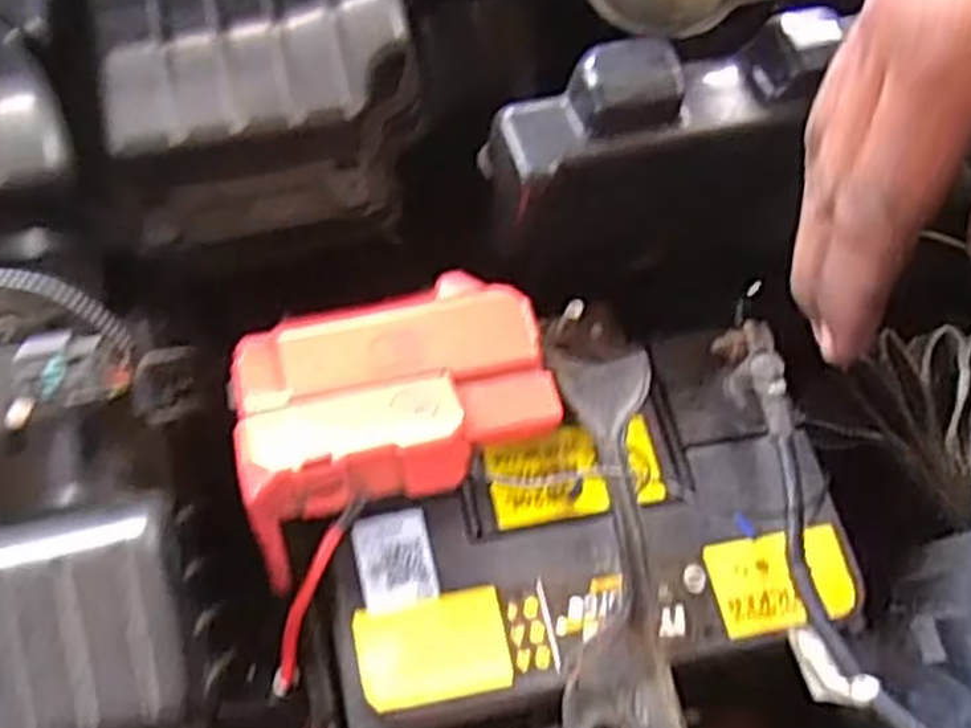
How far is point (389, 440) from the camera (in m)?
0.324
